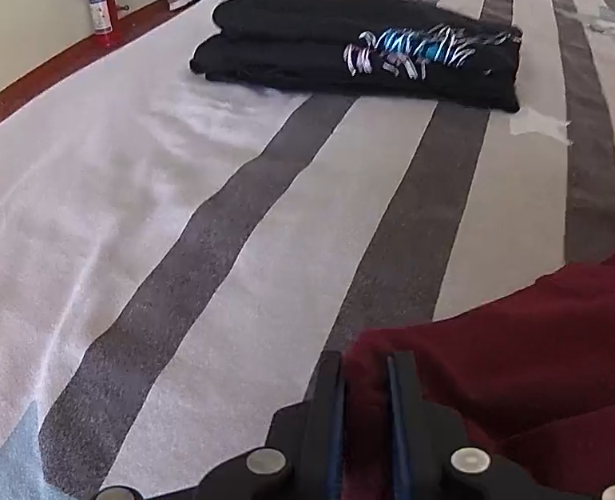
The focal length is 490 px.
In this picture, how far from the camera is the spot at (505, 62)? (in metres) Its depth is about 0.338 metres.
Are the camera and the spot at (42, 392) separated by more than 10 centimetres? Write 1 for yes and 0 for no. 1
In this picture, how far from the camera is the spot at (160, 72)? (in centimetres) Roughly 43.7 centimetres from the viewpoint.
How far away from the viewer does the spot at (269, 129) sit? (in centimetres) The depth is 34.7 centimetres.
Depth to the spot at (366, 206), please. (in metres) Around 0.273 metres.
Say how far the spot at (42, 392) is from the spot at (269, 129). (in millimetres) Estimated: 234 millimetres.
